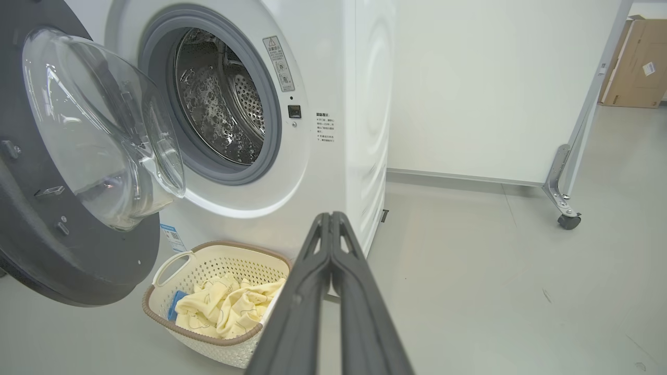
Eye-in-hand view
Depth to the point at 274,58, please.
approximately 38.8 cm
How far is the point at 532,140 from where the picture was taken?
approximately 88.4 cm
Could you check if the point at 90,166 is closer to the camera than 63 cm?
yes
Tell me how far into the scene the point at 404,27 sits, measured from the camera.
approximately 83.2 cm
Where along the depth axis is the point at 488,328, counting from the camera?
approximately 54.8 cm
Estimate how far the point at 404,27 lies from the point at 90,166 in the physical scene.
approximately 89.6 cm
